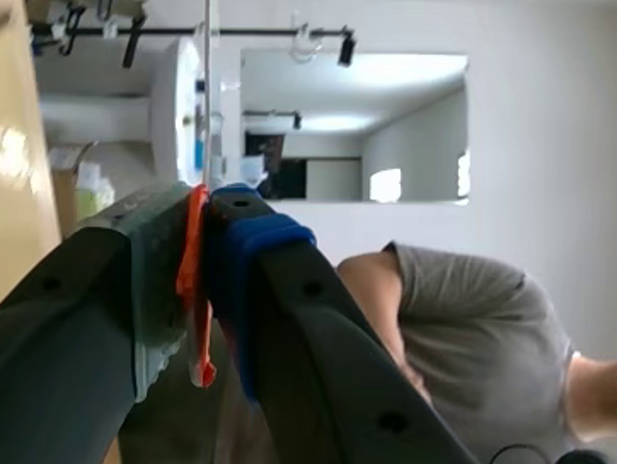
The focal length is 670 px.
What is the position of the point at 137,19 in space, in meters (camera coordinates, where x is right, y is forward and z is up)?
(-0.588, 2.213, 0.728)

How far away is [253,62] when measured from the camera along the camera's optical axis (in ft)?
8.255

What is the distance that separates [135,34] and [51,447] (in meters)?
1.803

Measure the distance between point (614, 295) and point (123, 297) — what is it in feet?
8.980

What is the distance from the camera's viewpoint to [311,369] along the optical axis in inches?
2.89

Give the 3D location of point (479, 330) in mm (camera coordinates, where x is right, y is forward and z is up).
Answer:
(253, 1022, -144)

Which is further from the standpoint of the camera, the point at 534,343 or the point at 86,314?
the point at 534,343

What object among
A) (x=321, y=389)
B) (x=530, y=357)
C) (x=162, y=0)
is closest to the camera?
(x=321, y=389)

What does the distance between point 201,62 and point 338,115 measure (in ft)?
2.116

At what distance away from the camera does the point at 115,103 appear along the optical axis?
7.322ft

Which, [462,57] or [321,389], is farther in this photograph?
[462,57]

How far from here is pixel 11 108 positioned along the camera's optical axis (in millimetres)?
178

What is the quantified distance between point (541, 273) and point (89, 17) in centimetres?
188.7

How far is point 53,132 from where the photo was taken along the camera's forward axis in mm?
2181

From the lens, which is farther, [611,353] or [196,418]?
[611,353]

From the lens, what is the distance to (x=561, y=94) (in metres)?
2.525

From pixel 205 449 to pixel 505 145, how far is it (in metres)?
1.833

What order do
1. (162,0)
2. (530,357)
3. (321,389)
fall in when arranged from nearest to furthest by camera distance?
(321,389) → (530,357) → (162,0)

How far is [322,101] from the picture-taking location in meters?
2.672

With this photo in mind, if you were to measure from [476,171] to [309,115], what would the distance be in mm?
704

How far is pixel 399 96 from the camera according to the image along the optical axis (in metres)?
2.679

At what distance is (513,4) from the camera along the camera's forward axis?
2497 millimetres

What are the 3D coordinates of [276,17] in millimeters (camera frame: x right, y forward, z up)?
(-120, 2459, 804)
